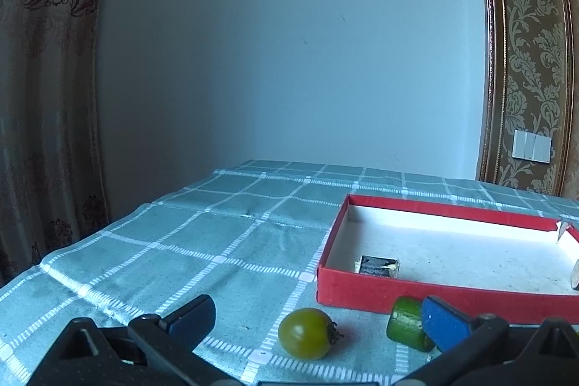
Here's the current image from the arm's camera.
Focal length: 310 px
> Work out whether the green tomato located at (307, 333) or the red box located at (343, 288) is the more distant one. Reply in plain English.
Looking at the green tomato located at (307, 333) and the red box located at (343, 288), the one further back is the red box.
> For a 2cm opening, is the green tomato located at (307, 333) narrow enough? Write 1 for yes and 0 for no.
0
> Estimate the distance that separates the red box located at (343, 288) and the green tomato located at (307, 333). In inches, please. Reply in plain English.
Between the red box located at (343, 288) and the green tomato located at (307, 333), the distance is 2.3in.
